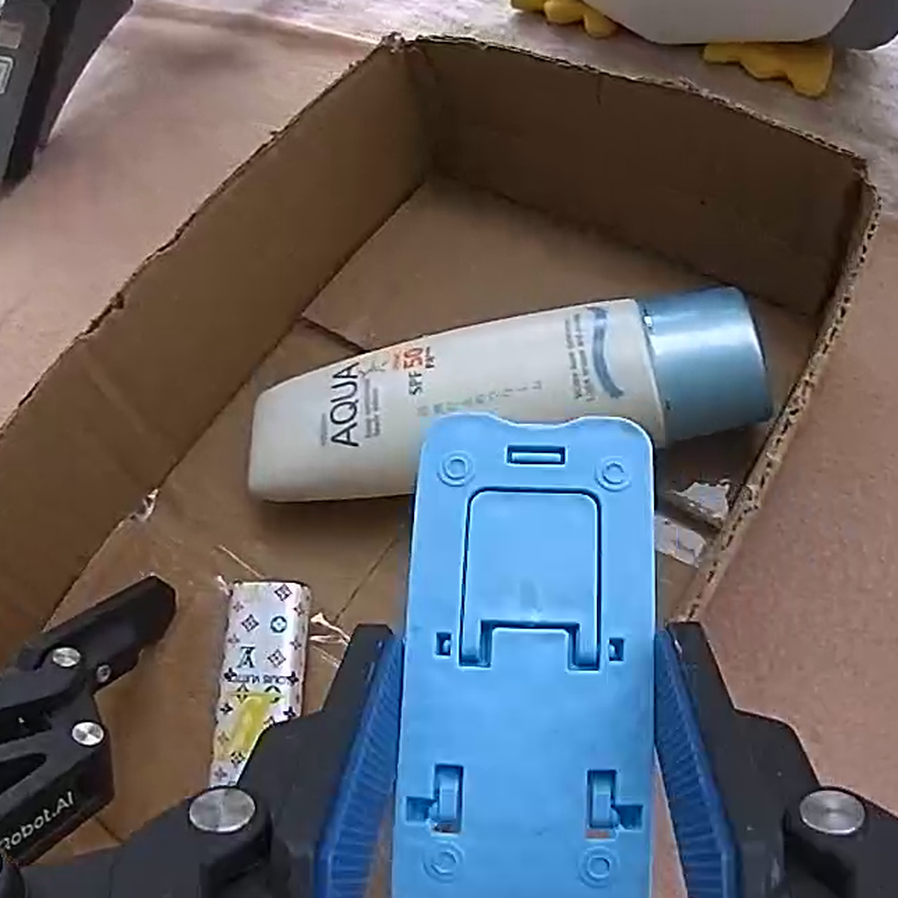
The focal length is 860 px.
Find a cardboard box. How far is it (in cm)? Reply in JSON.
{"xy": [453, 184], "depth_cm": 30.4}
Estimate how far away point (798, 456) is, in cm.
24.1
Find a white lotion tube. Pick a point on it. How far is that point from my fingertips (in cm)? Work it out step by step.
Where the fingertips would meet: at (531, 663), depth ≈ 12.9 cm
White lotion tube: at (678, 367), depth ≈ 21.5 cm
Ahead = object depth - fingertip depth = 21.5 - 12.9 = 8.6 cm
Right of the fingertips ≈ 3.8 cm
Down from the fingertips ≈ -5.1 cm
Total distance = √(ahead² + right² + down²) = √(8.6² + 3.8² + (-5.1)²) = 10.7 cm
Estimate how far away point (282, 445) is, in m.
0.229
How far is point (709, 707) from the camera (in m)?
0.097
